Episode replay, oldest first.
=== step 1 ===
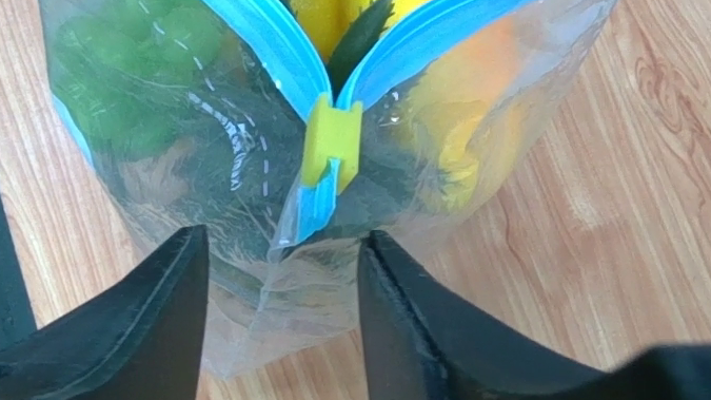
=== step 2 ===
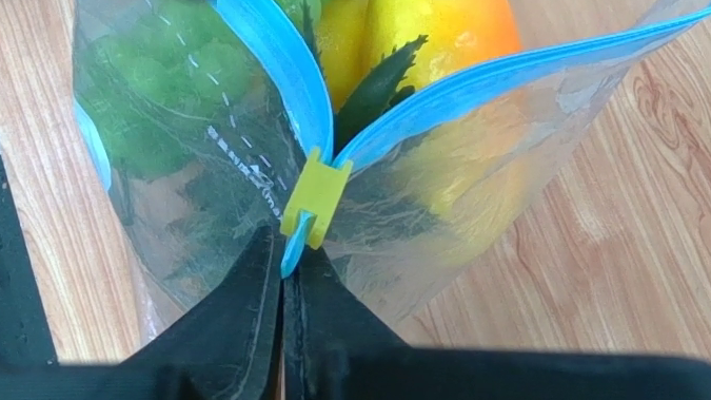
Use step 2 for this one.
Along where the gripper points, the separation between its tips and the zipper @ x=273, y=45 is 0.020 meters.
